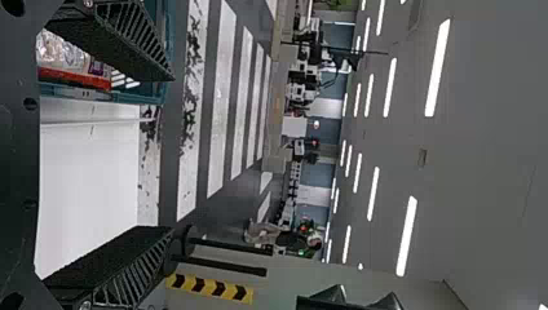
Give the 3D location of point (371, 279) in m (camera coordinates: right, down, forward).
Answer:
(0.990, 1.283, 2.832)

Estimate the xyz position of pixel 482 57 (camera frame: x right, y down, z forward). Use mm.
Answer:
(2072, -958, 2756)

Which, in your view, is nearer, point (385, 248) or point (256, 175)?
point (385, 248)

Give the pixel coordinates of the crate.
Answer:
[138, 96]

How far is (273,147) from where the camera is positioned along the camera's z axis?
289.82 inches

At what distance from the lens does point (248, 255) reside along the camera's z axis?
314.4cm

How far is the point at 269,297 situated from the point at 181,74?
2.057m

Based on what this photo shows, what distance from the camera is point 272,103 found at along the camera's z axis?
6914 millimetres

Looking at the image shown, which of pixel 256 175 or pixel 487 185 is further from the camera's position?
pixel 256 175

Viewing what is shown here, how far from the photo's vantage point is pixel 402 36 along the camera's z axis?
18.503 ft

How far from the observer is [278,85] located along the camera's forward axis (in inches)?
283.72

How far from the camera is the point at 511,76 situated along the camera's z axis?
2.310m

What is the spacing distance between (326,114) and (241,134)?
1044.4 cm

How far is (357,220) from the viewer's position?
7710mm

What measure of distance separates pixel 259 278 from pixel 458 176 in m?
2.306

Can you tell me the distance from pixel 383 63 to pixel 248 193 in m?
4.687

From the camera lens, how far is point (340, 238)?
32.186 feet

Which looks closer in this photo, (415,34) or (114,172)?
(114,172)
